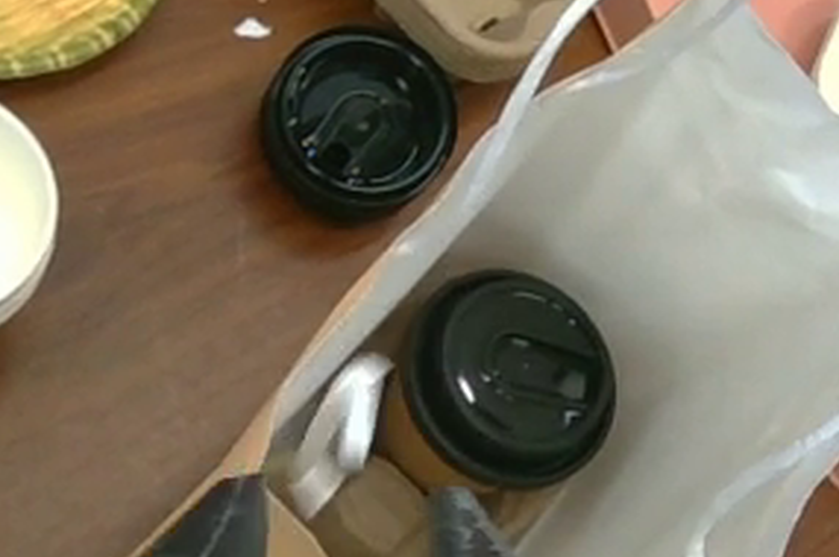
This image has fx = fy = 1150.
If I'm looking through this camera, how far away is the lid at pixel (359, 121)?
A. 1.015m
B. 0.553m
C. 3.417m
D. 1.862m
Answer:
B
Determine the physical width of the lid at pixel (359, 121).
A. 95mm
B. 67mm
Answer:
A
